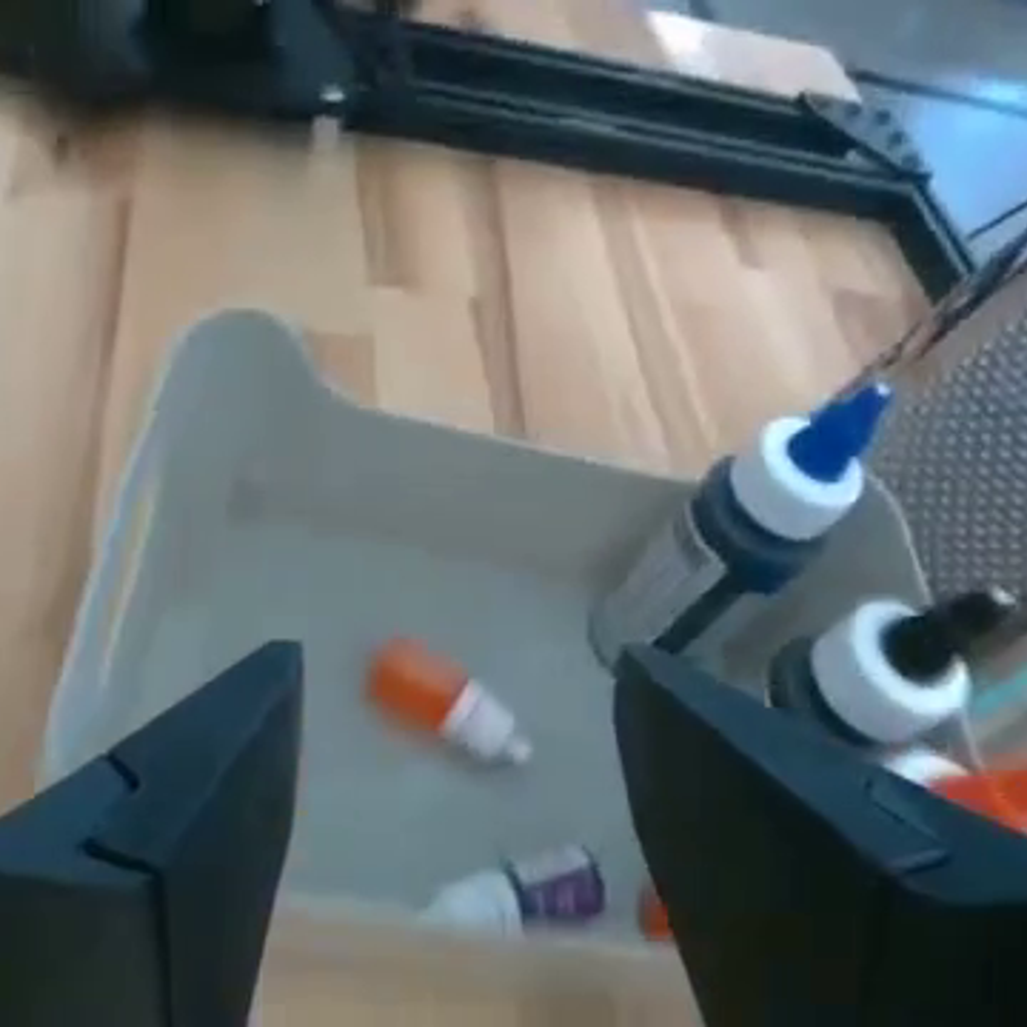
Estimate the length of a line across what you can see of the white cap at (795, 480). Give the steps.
True size ≈ 2.6 cm
Edges: (757, 442), (836, 521)
Size in pixels = √((836 − 757)² + (521 − 442)²) = 112 px
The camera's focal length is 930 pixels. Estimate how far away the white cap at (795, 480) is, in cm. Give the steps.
Depth = focal length × true size ÷ size in pixels = 930 × 2.6 ÷ 112 = 21.6 cm
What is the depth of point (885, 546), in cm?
24.2
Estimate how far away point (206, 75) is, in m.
0.38
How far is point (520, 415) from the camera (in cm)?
34.3
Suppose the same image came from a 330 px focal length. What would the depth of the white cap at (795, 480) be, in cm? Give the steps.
Depth = focal length × true size ÷ size in pixels = 330 × 2.6 ÷ 112 = 7.7 cm
